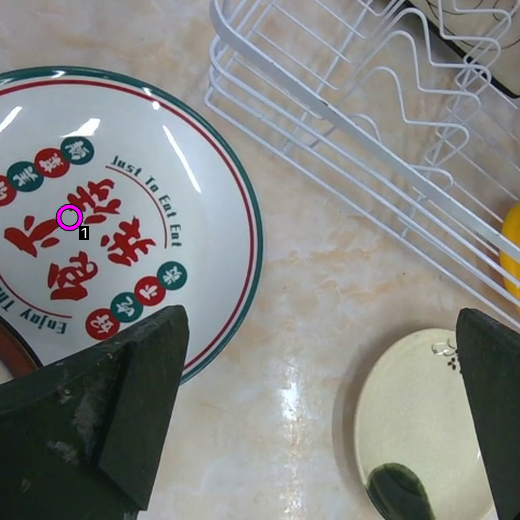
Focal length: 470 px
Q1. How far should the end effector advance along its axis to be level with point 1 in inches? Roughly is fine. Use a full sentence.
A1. The axial distance from the jaws to point 1 is 5 inches.

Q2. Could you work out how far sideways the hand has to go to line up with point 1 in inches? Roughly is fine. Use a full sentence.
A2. The side-to-side move that centers the gripper on point 1 is 6 inches left.

